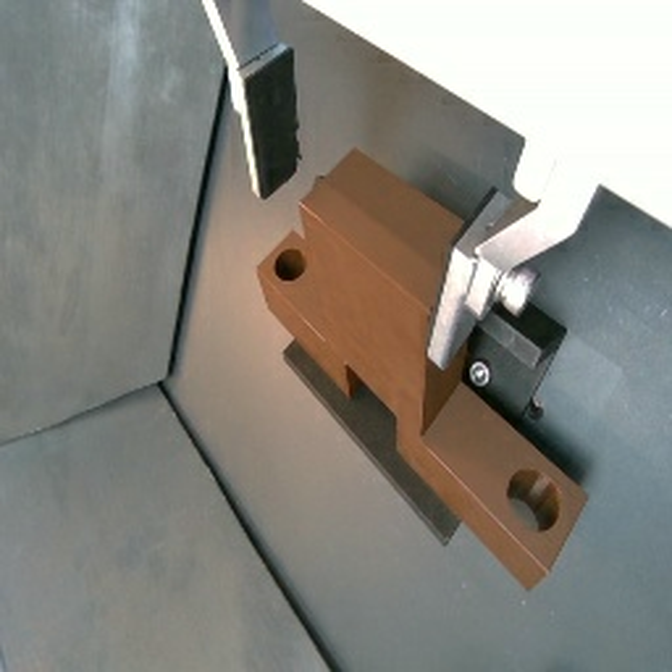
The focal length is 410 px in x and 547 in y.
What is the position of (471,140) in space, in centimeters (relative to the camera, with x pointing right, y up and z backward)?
(7.1, 7.3, -20.2)

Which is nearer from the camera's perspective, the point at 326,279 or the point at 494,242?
the point at 494,242

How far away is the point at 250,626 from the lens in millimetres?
308

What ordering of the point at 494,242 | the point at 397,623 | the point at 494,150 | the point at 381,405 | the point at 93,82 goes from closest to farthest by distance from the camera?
the point at 494,242, the point at 494,150, the point at 381,405, the point at 397,623, the point at 93,82

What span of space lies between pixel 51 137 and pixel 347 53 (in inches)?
9.47

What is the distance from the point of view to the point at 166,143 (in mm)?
321

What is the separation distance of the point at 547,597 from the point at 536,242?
0.166 meters

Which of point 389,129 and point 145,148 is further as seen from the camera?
point 145,148

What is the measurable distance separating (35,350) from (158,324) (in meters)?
0.120

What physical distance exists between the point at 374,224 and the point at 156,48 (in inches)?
9.77

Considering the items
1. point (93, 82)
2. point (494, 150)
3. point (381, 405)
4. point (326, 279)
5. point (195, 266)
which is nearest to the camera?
point (326, 279)

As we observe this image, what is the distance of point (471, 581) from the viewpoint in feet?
0.730

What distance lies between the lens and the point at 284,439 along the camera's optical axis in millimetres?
308

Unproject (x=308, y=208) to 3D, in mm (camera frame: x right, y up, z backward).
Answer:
(-7, 34, -148)

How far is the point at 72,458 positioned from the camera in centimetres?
39.4

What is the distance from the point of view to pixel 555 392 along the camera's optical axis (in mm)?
188

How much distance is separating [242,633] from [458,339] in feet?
0.885

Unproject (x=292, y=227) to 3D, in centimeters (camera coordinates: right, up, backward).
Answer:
(-2.5, 5.6, -28.4)

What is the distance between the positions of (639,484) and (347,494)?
16.0cm

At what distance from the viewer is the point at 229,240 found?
32.8cm

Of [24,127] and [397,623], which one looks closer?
[397,623]

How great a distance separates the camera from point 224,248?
0.333 m

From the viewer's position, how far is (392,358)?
15.8 centimetres
